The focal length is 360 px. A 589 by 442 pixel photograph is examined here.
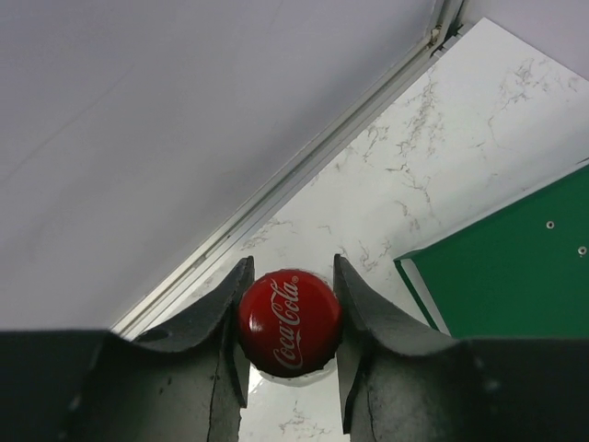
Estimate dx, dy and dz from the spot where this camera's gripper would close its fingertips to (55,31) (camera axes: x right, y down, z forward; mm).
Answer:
(-117, -111, 24)

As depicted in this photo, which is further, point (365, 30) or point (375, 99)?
point (375, 99)

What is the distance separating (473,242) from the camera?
299 mm

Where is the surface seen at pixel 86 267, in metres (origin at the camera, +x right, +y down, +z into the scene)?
(-0.189, 0.040, 0.318)

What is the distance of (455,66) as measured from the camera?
17.11 inches

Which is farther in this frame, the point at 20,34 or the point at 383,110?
the point at 383,110

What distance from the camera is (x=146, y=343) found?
0.220 feet

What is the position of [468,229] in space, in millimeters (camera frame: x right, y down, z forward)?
(142, 6, 300)

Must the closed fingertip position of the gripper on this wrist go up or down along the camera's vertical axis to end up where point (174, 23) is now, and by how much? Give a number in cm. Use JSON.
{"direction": "up", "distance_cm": 13.8}

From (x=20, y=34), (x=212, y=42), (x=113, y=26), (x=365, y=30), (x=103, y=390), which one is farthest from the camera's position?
(x=365, y=30)

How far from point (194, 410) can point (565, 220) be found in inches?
13.35

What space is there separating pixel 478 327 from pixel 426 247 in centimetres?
7.8

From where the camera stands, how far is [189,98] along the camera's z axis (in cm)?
26.6

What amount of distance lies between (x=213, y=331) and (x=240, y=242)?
0.323 m

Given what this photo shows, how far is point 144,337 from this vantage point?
0.073 m

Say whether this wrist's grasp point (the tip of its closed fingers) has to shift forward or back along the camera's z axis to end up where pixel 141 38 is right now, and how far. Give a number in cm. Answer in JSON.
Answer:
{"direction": "forward", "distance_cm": 5.7}

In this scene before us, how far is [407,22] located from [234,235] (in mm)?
328

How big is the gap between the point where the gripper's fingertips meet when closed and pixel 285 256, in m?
0.236

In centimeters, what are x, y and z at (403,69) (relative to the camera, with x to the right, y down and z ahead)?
(13.5, -19.8, 46.4)

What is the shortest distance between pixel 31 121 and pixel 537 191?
36.7 centimetres

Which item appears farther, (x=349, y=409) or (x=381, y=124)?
(x=381, y=124)

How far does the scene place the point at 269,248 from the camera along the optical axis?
0.389 metres

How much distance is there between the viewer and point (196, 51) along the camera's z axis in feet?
0.791

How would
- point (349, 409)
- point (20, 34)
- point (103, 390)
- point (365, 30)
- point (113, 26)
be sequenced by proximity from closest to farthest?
point (103, 390), point (349, 409), point (20, 34), point (113, 26), point (365, 30)

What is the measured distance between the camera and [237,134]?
34.3 cm

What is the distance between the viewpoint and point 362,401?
0.072m

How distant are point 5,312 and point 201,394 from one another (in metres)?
0.308
